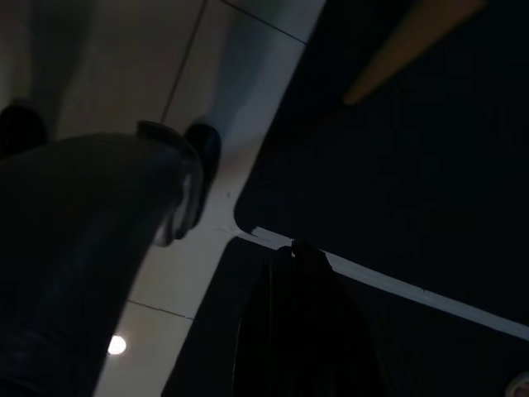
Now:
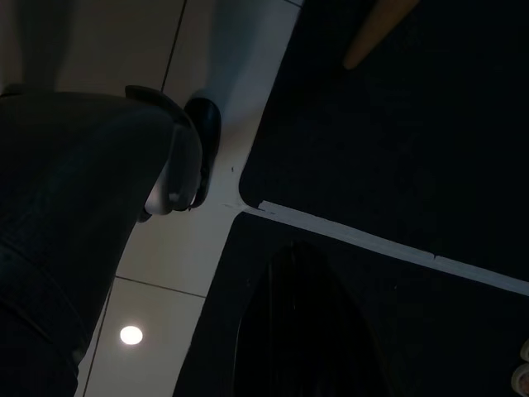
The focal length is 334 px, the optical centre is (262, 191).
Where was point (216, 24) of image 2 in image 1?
[223, 55]
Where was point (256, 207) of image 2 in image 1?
[250, 232]
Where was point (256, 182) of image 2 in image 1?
[251, 208]
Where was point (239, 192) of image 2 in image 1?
[233, 217]
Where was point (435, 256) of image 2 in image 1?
[423, 291]
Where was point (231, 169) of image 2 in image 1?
[228, 194]
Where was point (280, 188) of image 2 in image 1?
[275, 215]
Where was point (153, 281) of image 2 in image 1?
[142, 300]
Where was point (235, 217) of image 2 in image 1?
[229, 241]
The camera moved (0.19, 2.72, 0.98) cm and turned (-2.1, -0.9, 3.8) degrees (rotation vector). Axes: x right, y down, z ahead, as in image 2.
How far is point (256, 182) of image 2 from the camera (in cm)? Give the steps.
In image 1: (251, 208)
Lens distortion: small
With the camera's turn undone = (251, 208) rotated by (2.1, 0.9, -3.8) degrees = (257, 196)
Shift in y = 196 - 182 = 14 px
Pixels from centre = 196 - 191 = 5 px
Depth = (focal length * move down - pixels from centre * move ahead) / shift = (334 * 2.72 - 5 * 0.98) / 14 = (908.48 - 4.9) / 14 = 903.58 / 14 = 64.5 cm
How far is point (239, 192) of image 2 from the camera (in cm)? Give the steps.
In image 1: (233, 217)
Lens distortion: small
With the camera's turn undone = (233, 217) rotated by (2.1, 0.9, -3.8) degrees = (240, 206)
Shift in y = 206 - 192 = 14 px
Pixels from centre = 206 - 191 = 15 px
Depth = (focal length * move down - pixels from centre * move ahead) / shift = (334 * 2.72 - 15 * 0.98) / 14 = (908.48 - 14.7) / 14 = 893.78 / 14 = 63.8 cm
